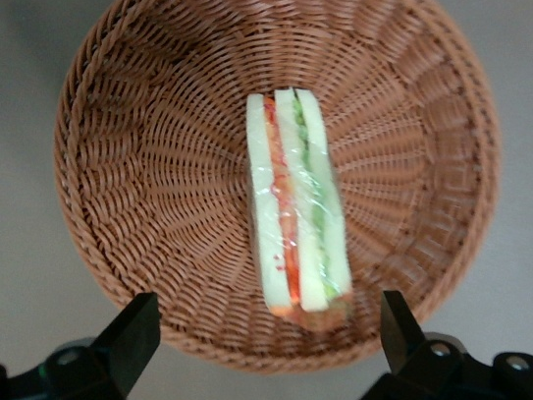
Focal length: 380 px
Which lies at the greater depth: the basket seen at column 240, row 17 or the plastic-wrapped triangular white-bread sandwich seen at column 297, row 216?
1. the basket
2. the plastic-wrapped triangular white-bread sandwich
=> 1
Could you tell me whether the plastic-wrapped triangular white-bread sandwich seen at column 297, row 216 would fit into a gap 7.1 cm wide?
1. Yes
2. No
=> 1
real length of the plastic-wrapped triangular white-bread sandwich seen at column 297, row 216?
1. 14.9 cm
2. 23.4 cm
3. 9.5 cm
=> 1
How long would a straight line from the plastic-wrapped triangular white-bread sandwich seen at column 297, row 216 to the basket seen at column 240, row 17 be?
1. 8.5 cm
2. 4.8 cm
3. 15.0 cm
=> 3
